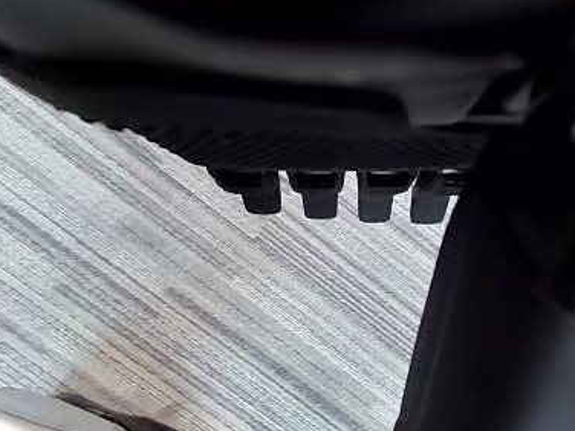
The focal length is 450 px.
[INFO] measured distance the spot at (x=64, y=153) to the spot at (x=415, y=136) (centimeters): 60
[INFO] measured depth of the spot at (x=217, y=350) (centimeters): 54
[INFO] distance from the spot at (x=178, y=398) to the spot at (x=217, y=350) (centimeters): 7
[INFO] depth at the spot at (x=178, y=398) (centimeters): 52
